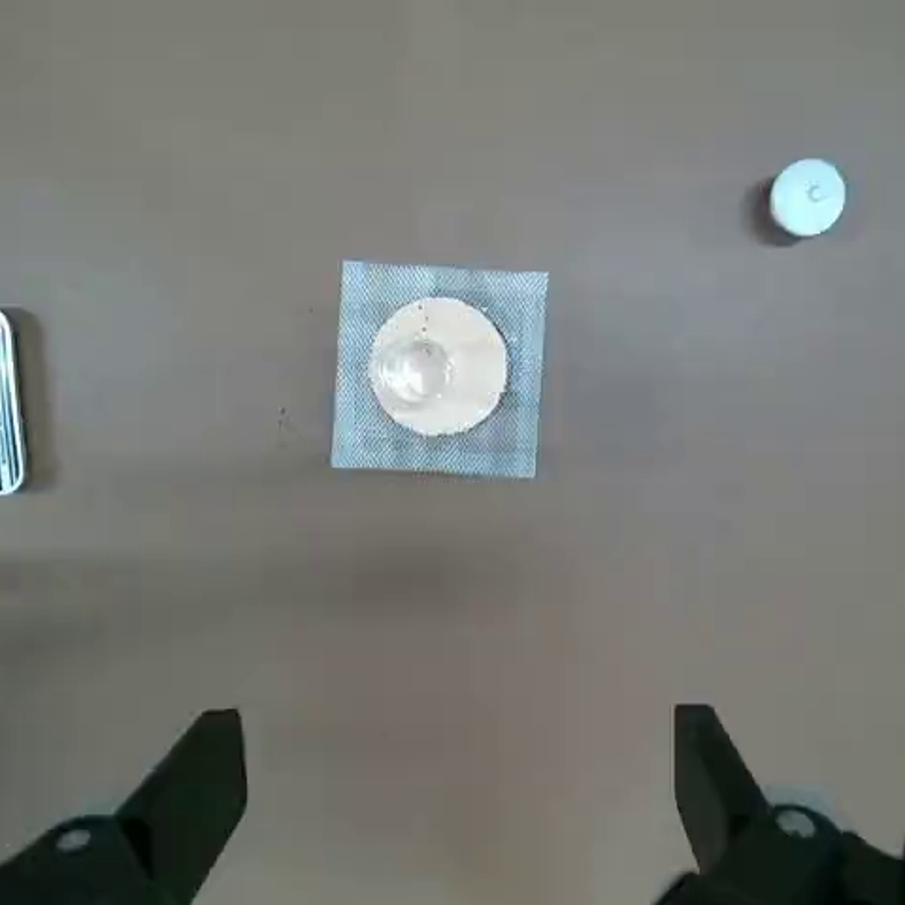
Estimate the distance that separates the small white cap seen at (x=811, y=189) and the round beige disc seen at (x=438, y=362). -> Approximately 30.0 centimetres
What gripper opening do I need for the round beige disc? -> Approximately 8.1 centimetres
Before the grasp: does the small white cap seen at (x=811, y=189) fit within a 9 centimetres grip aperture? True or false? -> True
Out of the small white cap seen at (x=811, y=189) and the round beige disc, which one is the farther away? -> The small white cap
